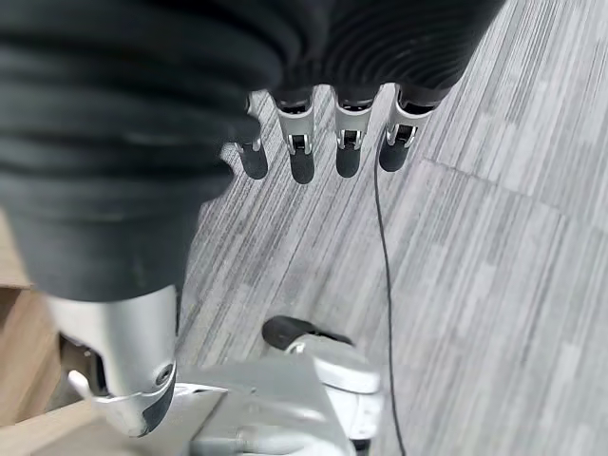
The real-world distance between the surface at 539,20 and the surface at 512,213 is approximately 511 mm.
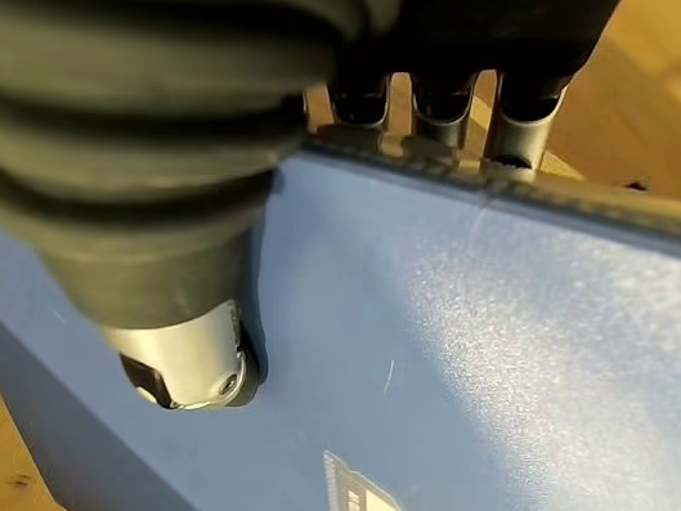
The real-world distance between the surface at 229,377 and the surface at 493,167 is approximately 77 mm.
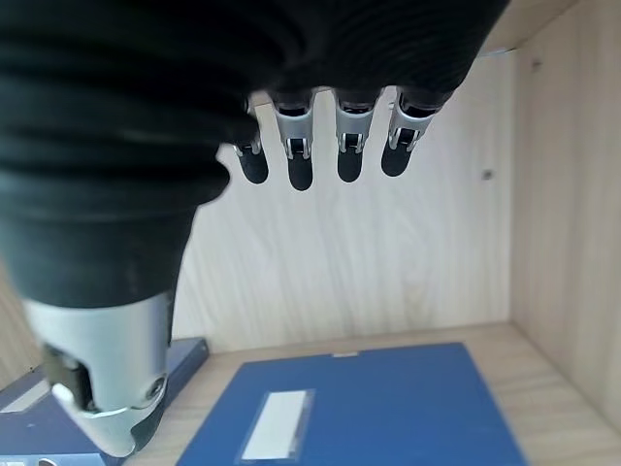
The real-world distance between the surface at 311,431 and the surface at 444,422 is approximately 121 mm.
